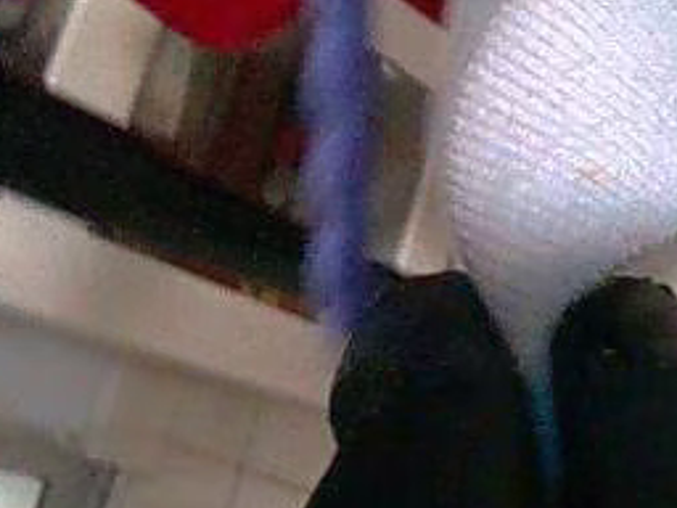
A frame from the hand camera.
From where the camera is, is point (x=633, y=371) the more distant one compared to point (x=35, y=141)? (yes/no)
No
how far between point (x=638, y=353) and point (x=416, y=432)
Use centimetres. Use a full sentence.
A straight line from point (x=638, y=353) to point (x=416, y=432) would be 1.6 cm long.
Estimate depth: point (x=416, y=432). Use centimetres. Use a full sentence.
Point (x=416, y=432) appears at a camera distance of 6.7 cm.
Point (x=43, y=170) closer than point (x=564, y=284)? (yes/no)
No
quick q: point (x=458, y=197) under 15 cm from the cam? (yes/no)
Yes
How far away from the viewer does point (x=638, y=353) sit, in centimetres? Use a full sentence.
Along the camera's viewing axis, point (x=638, y=353) is 6.9 cm out.
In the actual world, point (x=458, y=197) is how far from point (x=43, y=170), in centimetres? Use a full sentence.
The estimated distance from point (x=43, y=170) to point (x=458, y=197) is 17.8 cm.
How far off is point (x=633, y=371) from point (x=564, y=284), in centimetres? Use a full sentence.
Taking depth into account, point (x=564, y=284) and point (x=633, y=371) are 0.8 cm apart.
